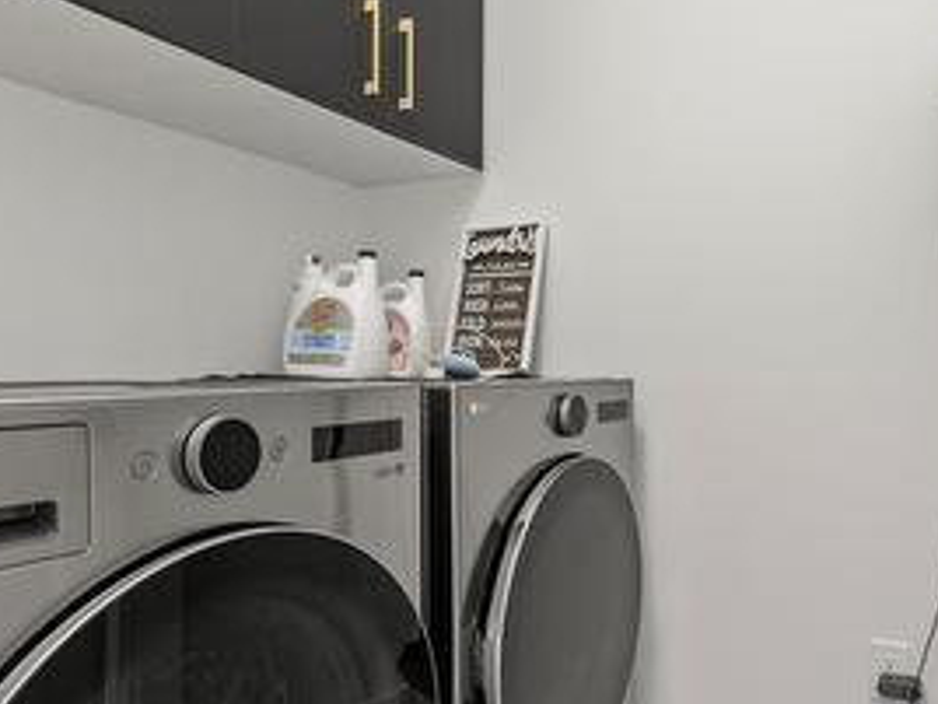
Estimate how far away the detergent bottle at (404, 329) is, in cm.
168.4
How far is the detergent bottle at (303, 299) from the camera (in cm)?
160.4
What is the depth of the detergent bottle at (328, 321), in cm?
156.2
